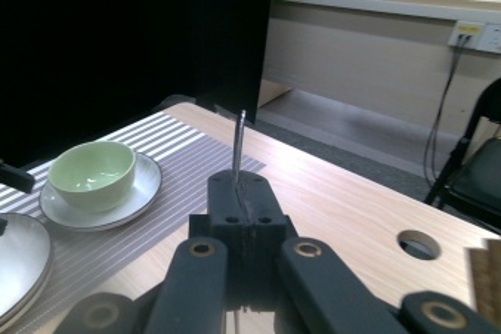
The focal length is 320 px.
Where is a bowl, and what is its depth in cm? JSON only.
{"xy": [92, 169], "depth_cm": 50.7}
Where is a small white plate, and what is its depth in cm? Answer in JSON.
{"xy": [82, 220], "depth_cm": 45.3}
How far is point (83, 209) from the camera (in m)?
0.45
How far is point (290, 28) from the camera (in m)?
1.63
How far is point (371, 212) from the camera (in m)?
0.46
